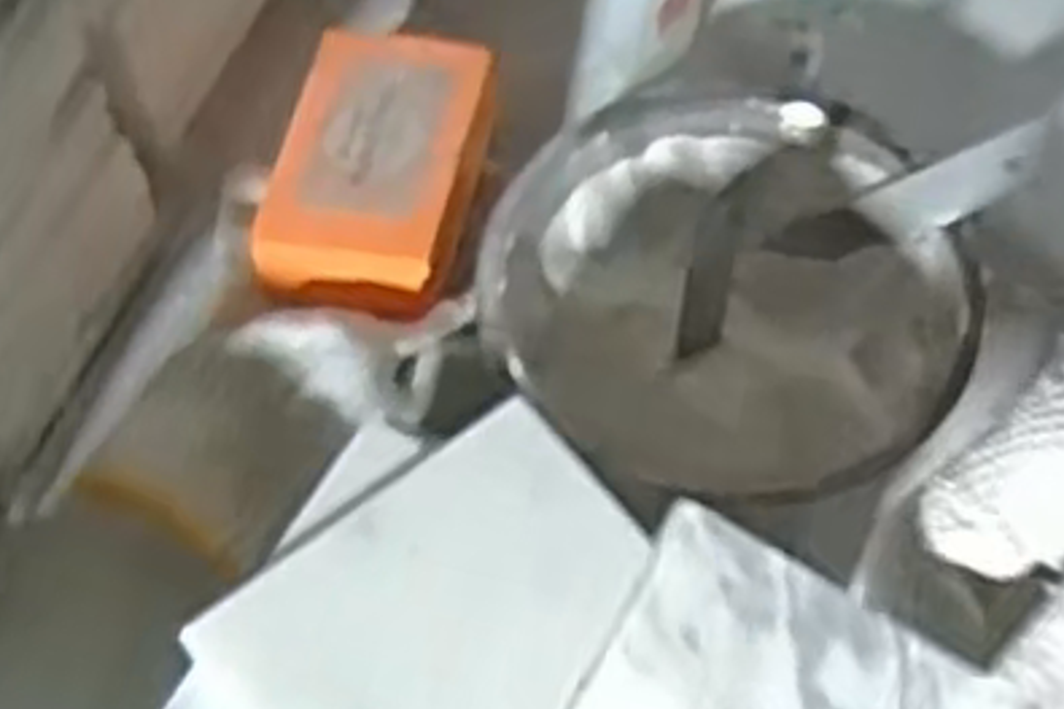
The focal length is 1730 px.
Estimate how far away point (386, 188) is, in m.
0.546
